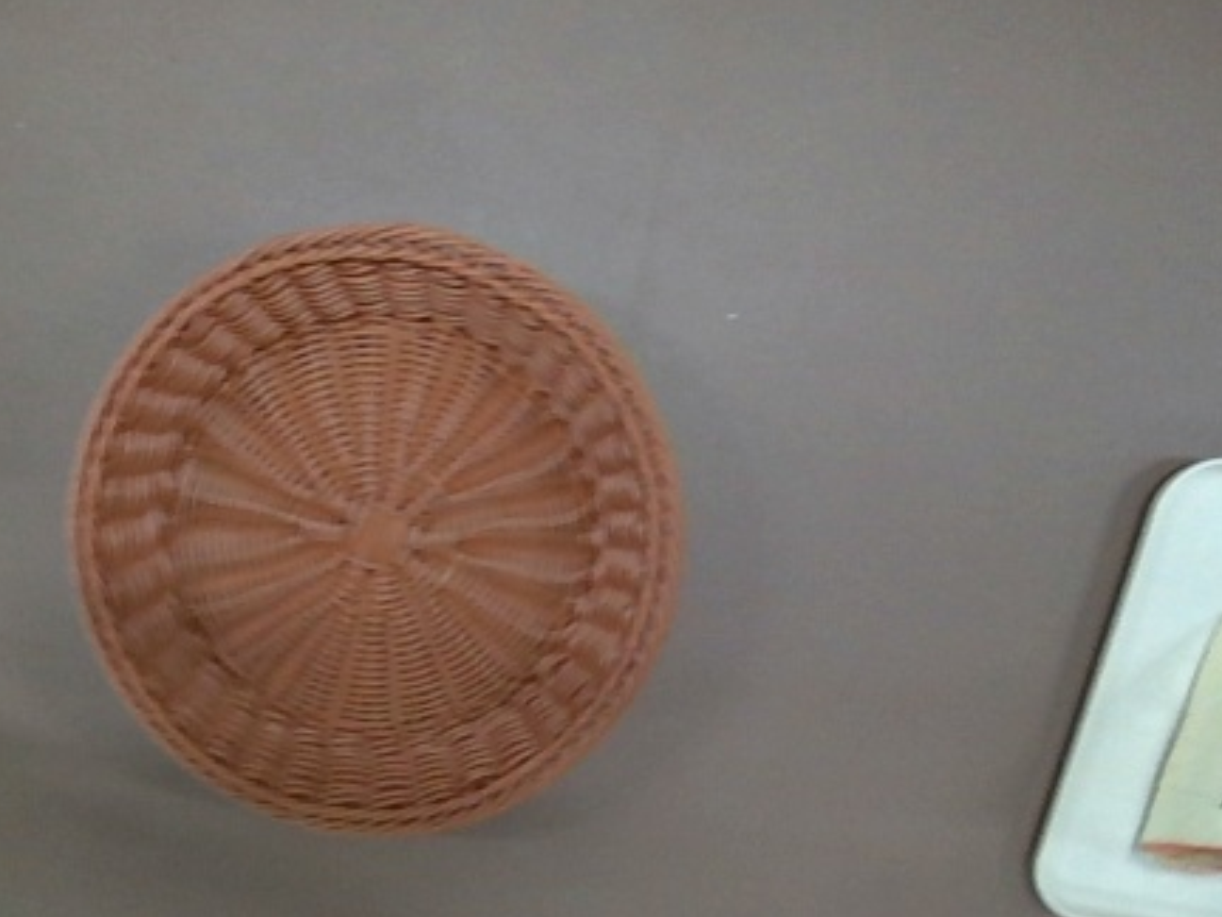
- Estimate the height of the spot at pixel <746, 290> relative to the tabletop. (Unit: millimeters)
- 0 mm.
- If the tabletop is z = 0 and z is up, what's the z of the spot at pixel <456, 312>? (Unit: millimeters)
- 27 mm.
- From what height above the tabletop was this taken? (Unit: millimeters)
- 577 mm.
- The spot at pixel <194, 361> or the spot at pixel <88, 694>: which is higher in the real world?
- The spot at pixel <194, 361>.
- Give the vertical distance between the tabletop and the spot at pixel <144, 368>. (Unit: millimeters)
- 52 mm.
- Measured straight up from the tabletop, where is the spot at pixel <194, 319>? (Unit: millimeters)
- 51 mm.
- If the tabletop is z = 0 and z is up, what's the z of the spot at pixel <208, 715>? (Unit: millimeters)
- 33 mm.
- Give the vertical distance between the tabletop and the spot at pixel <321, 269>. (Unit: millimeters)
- 47 mm.
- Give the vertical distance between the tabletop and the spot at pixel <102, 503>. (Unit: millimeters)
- 48 mm.
